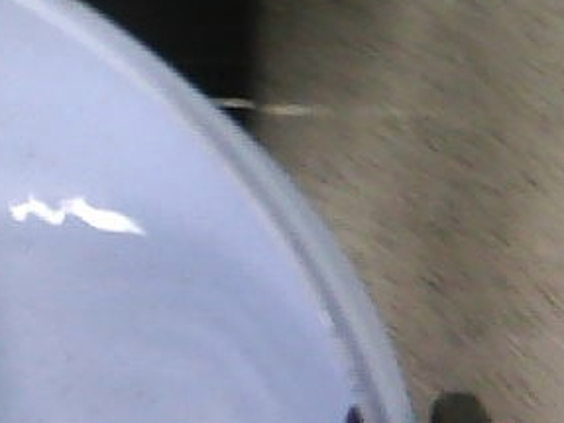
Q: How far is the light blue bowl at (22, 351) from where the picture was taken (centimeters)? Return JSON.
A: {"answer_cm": 18.0}
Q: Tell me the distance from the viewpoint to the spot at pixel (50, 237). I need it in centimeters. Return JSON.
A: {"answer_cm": 17.7}
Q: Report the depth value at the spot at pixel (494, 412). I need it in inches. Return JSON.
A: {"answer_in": 12.4}
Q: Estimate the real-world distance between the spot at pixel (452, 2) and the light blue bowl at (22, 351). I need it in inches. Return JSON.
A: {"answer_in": 9.1}
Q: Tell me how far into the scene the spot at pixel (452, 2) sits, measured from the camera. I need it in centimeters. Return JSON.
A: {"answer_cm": 35.6}
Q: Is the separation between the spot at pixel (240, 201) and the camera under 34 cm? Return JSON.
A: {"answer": true}
